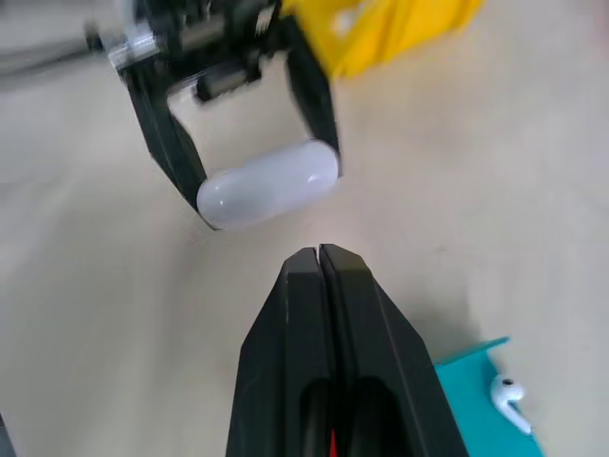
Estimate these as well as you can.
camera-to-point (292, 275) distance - 8 centimeters
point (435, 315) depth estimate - 23 centimeters
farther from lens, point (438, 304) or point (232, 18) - point (438, 304)
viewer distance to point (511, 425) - 19 centimeters
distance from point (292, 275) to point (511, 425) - 18 centimeters
